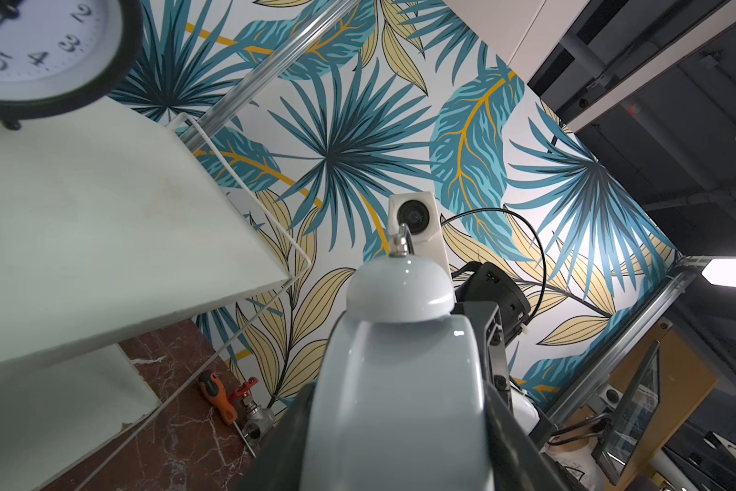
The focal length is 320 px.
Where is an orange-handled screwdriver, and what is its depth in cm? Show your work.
Location: (209, 383)
Edges: (202, 373), (234, 421)
Apparent size = √((234 - 202)² + (421 - 373)²) = 58 px
Real size ≈ 10.3 cm
Depth = focal length × real size / apparent size = 320 × 10.3 / 58 = 56.8 cm
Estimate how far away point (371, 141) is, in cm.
79.1
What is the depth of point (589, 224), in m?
0.77
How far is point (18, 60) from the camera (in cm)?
13.6
